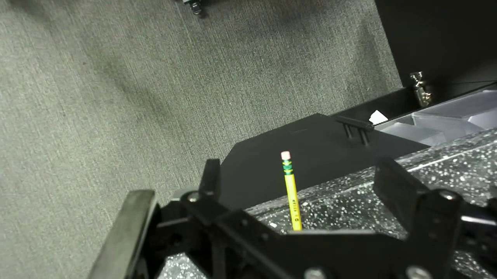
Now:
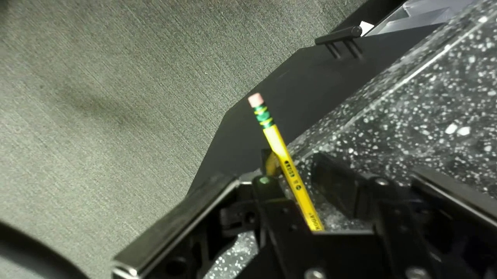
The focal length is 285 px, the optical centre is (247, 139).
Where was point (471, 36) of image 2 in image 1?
[436, 164]
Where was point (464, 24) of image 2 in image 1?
[435, 155]
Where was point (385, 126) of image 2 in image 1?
[369, 200]
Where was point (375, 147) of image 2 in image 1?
[359, 211]
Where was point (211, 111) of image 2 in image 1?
[222, 137]
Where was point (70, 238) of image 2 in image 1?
[47, 206]
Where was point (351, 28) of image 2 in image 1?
[366, 123]
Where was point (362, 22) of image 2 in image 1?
[376, 111]
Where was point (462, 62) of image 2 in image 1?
[427, 178]
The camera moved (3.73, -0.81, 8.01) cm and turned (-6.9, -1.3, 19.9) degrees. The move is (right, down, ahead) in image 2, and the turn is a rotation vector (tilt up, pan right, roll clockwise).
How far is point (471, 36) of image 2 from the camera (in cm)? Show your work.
Same point in image 1: (436, 164)
Lens distortion: small
With the camera's turn undone = (436, 164) rotated by (6.9, 1.3, -19.9) degrees = (439, 62)
Shift in x = 439 - 471 = -32 px
Pixels from centre = 439 - 247 = 192 px
Depth = (focal length · move right - pixels from centre · move ahead) / shift = (285 · 3.73 - 192 · 8.01) / (-32) = (1063.05 - 1537.92) / (-32) = -474.87 / (-32) = 14.8 cm
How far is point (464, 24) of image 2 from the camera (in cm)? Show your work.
Same point in image 1: (435, 155)
Lens distortion: small
With the camera's turn undone = (435, 155) rotated by (6.9, 1.3, -19.9) degrees = (435, 53)
Shift in x = 435 - 464 = -29 px
Pixels from centre = 435 - 247 = 188 px
Depth = (focal length · move right - pixels from centre · move ahead) / shift = (285 · 3.73 - 188 · 8.01) / (-29) = (1063.05 - 1505.88) / (-29) = -442.83 / (-29) = 15.3 cm
